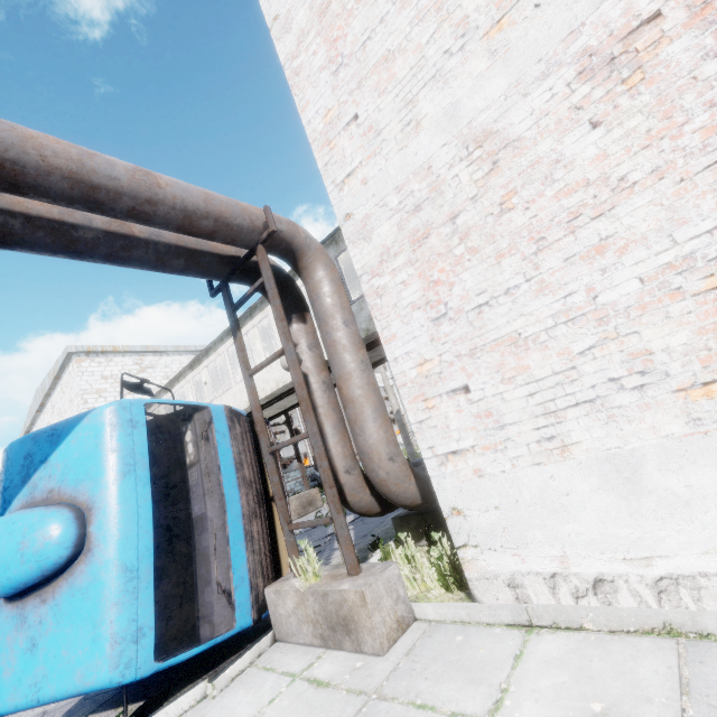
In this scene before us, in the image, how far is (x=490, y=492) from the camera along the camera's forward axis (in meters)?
3.41

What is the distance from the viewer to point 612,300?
109 inches

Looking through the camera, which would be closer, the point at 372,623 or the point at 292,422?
the point at 372,623

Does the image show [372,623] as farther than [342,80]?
No

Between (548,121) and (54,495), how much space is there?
20.1ft

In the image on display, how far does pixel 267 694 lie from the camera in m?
3.34

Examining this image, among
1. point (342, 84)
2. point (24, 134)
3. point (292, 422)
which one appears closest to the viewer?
point (24, 134)

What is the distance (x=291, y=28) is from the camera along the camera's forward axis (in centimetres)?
504

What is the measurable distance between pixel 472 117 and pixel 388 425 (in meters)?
3.61

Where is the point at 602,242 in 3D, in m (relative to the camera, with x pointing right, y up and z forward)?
(1.90, 0.90, 2.79)

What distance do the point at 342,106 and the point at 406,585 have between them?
19.6 feet

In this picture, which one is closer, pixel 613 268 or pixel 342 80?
pixel 613 268

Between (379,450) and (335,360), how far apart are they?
4.54ft

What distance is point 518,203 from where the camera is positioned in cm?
318

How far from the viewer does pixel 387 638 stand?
3.39 metres

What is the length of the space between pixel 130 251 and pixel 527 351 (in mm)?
4527

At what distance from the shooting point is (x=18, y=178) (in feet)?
9.87

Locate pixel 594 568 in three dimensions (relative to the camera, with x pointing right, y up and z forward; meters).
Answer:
(1.90, -1.69, 2.89)

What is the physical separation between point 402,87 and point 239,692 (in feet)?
21.2

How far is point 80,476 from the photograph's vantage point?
13.0 ft

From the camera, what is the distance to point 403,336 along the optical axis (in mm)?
3988

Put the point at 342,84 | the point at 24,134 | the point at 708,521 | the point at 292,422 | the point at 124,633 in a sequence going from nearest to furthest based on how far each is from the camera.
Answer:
the point at 708,521
the point at 24,134
the point at 124,633
the point at 342,84
the point at 292,422

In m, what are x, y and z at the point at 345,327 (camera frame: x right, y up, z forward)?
(-0.19, 0.44, 5.15)
